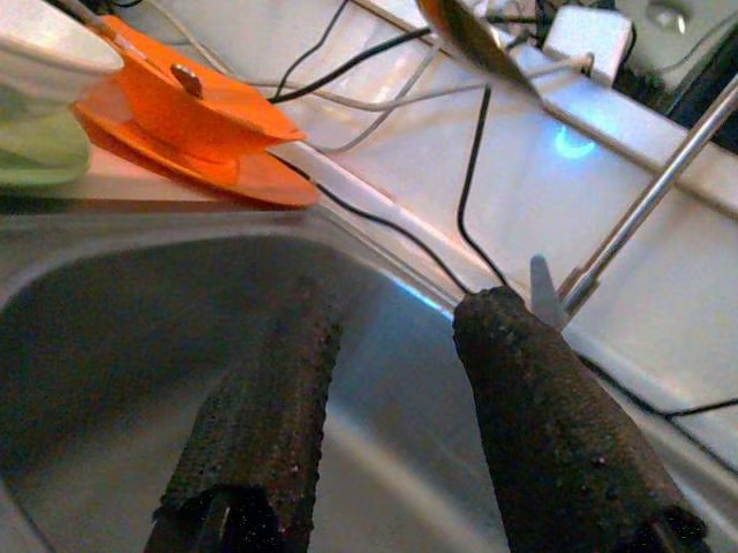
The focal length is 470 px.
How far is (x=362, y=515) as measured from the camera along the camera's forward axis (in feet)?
1.34

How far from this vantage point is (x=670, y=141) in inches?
16.37

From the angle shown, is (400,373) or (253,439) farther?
(400,373)

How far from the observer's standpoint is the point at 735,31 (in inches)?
18.99

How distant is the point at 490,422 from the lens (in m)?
0.08

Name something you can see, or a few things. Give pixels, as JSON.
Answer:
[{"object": "orange plate", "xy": [220, 173]}]

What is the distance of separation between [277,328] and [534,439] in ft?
0.14

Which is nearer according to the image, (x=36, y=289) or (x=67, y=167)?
(x=36, y=289)

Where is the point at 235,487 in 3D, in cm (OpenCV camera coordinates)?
(-1.7, 2.7, 5.8)

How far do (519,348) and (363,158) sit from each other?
0.49 m

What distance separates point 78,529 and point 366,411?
25.3cm

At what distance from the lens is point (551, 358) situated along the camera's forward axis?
0.240 feet

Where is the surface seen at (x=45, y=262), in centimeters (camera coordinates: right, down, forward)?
(-13.9, -0.3, 19.8)

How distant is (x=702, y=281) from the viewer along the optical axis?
17.46 inches

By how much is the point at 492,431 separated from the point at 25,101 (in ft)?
0.77

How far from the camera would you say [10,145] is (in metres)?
0.23

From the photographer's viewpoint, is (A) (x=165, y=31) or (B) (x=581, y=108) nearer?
(B) (x=581, y=108)

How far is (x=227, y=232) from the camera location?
1.082 feet
